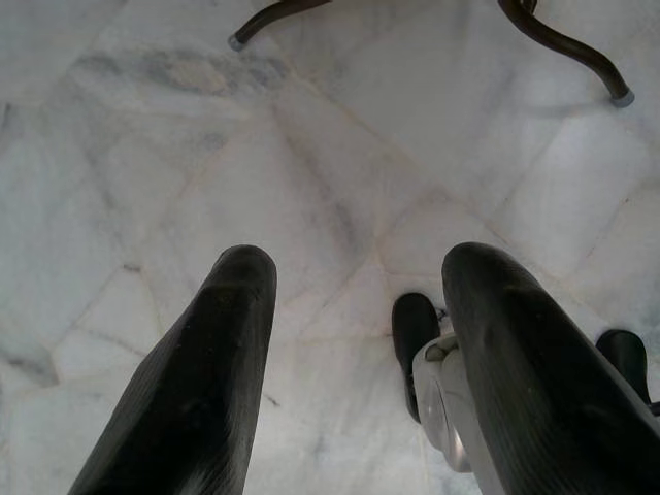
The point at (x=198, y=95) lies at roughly 72 cm from the camera.
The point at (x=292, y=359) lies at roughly 67 cm from the camera.
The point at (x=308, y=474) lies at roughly 65 cm from the camera.
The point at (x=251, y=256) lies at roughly 9 cm from the camera.
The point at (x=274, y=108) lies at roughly 70 cm from the camera.
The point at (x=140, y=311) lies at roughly 70 cm from the camera.
